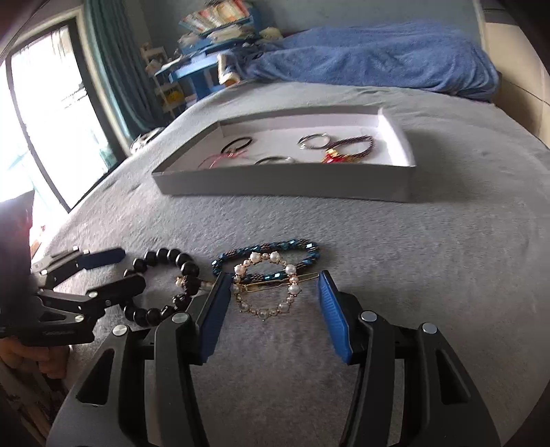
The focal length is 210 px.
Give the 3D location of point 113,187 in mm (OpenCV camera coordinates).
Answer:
(-327, -79, 342)

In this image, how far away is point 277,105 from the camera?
1.583ft

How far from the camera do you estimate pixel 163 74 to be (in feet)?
5.043

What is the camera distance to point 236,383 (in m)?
0.090

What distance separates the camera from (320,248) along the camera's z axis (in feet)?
0.488

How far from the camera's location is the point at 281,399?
0.080 metres

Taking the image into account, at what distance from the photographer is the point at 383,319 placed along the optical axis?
0.070 m

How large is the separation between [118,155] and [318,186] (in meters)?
2.244

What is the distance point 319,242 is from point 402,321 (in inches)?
3.21

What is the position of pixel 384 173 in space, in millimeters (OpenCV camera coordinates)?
(88, -41, 147)

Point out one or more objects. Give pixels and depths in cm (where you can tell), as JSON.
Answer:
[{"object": "round pearl hair clip", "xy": [266, 285], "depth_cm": 13.5}, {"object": "window", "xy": [51, 120]}, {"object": "blue crystal bracelet", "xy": [268, 247]}]

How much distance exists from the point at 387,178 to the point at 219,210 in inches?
6.23

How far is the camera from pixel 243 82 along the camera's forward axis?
2.749ft

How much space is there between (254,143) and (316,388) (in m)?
0.317

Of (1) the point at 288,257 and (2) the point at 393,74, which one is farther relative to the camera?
(2) the point at 393,74

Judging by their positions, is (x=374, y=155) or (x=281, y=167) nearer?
(x=281, y=167)

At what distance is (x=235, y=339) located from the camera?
0.364ft

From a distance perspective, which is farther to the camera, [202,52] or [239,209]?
[202,52]
